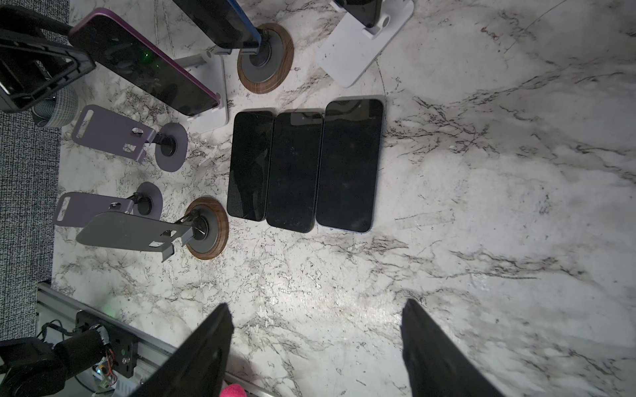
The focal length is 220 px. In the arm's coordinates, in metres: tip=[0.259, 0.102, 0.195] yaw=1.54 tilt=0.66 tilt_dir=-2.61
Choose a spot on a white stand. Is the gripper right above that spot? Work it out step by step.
White stand: pixel (354, 43)
Going straight down, the gripper lands at: (365, 247)
Gap right in the picture ≈ -0.007 m
Gap up in the picture ≈ 0.230 m
Picture right, in the arm's axes = (cos(yaw), sin(yaw)) = (cos(1.54), sin(1.54)) = (0.031, 1.000)
Picture up, in the arm's axes = (-sin(yaw), cos(yaw)) = (-1.000, 0.031)
Move = gap right × picture right + gap up × picture up = -0.007 × (0.031, 1.000) + 0.230 × (-1.000, 0.031) = (-0.230, 0.000) m
New position = tip + move = (0.259, 0.102) + (-0.230, 0.000) = (0.029, 0.102) m
Length of the move = √((-0.230)² + 0.000²) = 0.230 m
Lined up (within 0.02 m)? 0.230 ≥ 0.02, so no
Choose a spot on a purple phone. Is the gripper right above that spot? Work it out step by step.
Purple phone: pixel (102, 35)
Going straight down, the gripper lands at: (365, 247)
Gap right in the picture ≈ -0.235 m
Gap up in the picture ≈ 0.207 m
Picture right, in the arm's axes = (cos(yaw), sin(yaw)) = (cos(1.54), sin(1.54)) = (0.031, 1.000)
Picture up, in the arm's axes = (-sin(yaw), cos(yaw)) = (-1.000, 0.031)
Move = gap right × picture right + gap up × picture up = -0.235 × (0.031, 1.000) + 0.207 × (-1.000, 0.031) = (-0.214, -0.229) m
New position = tip + move = (0.259, 0.102) + (-0.214, -0.229) = (0.045, -0.127) m
Length of the move = √((-0.214)² + (-0.229)²) = 0.313 m
Lined up (within 0.02 m)? 0.313 ≥ 0.02, so no
